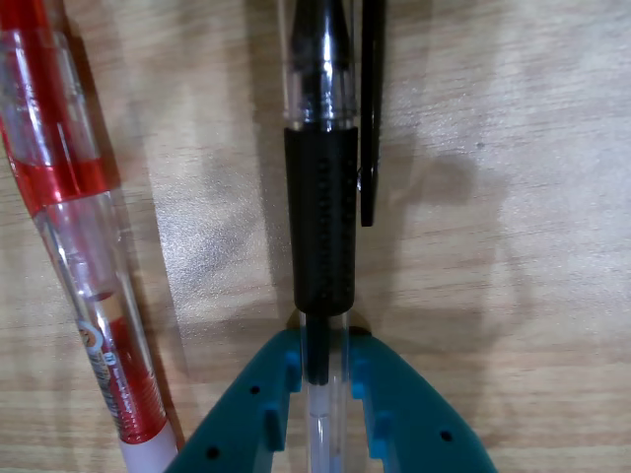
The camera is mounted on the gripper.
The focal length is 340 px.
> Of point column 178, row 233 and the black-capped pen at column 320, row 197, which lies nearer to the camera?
the black-capped pen at column 320, row 197
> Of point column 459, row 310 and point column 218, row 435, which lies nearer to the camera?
point column 218, row 435
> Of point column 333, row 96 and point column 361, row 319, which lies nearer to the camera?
point column 333, row 96
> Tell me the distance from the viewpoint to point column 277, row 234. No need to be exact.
around 130 mm
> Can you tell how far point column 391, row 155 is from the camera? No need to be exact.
around 113 mm
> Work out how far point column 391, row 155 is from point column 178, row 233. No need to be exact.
around 84 mm
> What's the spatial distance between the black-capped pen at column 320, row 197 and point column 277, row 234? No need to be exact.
around 33 mm
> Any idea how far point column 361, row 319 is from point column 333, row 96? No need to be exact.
around 83 mm
